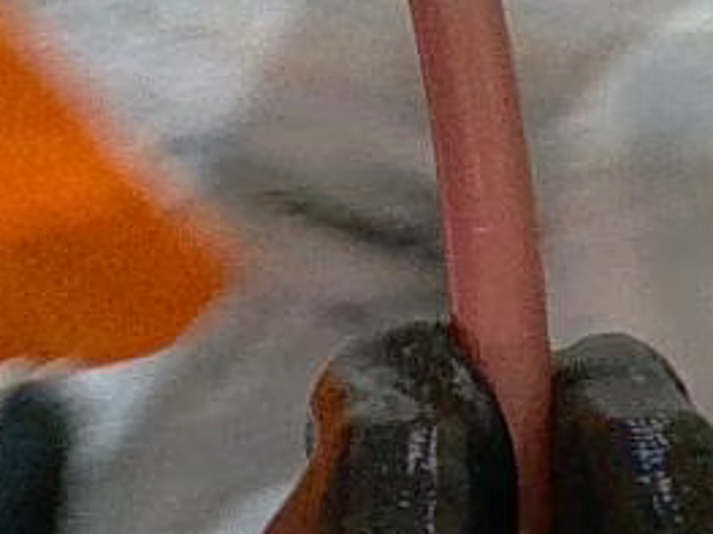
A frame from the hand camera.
Operator: Checking: how far is the surface at column 578, row 155 from my camera right now, in cm? Reply in plain English.
Robot: 67.4 cm, roughly.
Operator: Could you estimate how far the surface at column 554, row 375 is from the camera, in cm? Reply in plain English.
Robot: Close to 8.6 cm.
Operator: Which is farther away in this picture, the surface at column 505, row 397 or the surface at column 595, row 33? Reply in plain English.
Robot: It's the surface at column 595, row 33.
Operator: ok so the surface at column 456, row 513 and the surface at column 451, row 88, which one is further away from the camera in this shot
Reply in plain English.
Robot: My answer is the surface at column 451, row 88.
Operator: What's the depth to the surface at column 462, row 364, in cm? Reply in plain English.
Robot: About 8.2 cm from the camera.
